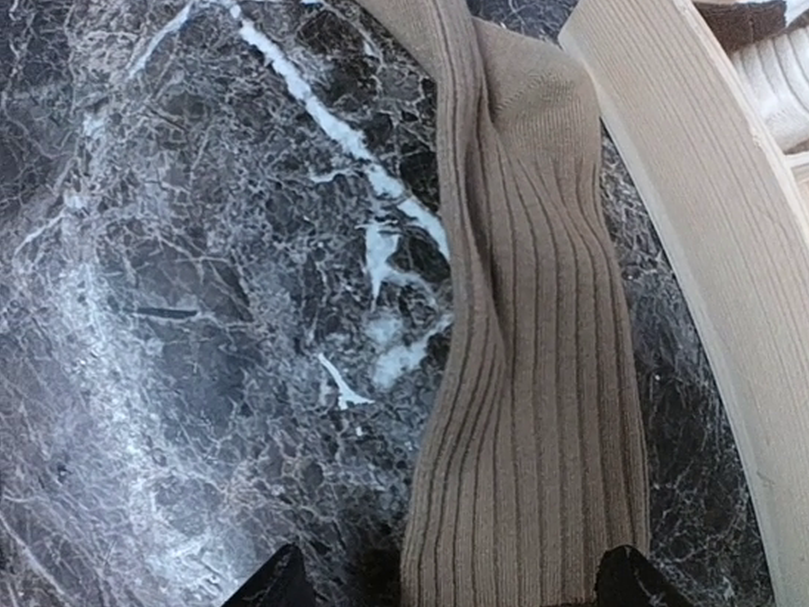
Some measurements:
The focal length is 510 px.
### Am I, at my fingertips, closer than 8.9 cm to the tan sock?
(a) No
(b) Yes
(b)

